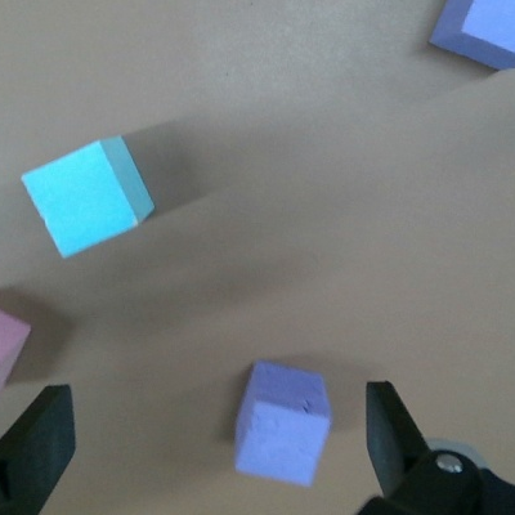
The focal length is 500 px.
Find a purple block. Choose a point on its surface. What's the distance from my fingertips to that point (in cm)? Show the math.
Where the fingertips would meet: pixel (221, 389), depth ≈ 16.4 cm
Purple block: pixel (283, 420), depth ≈ 36.7 cm
Ahead = object depth − fingertip depth = 36.7 − 16.4 = 20.3 cm
Right of the fingertips ≈ 3.3 cm
Down from the fingertips ≈ 9.7 cm
Distance = √(ahead² + right² + down²) = √(20.3² + 3.3² + 9.7²) = 22.7 cm
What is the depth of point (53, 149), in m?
0.383
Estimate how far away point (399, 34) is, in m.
0.366
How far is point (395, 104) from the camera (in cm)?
37.6
